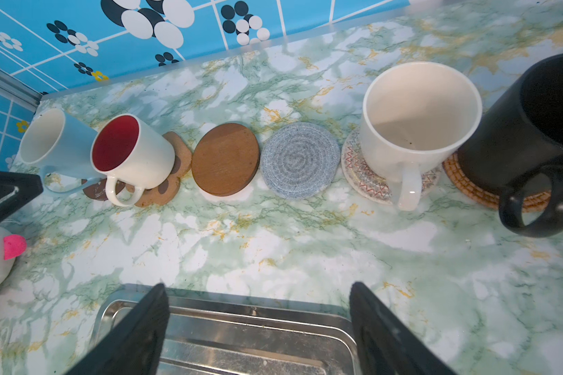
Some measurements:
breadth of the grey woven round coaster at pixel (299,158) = 11 cm
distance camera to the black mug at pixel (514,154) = 19 cm
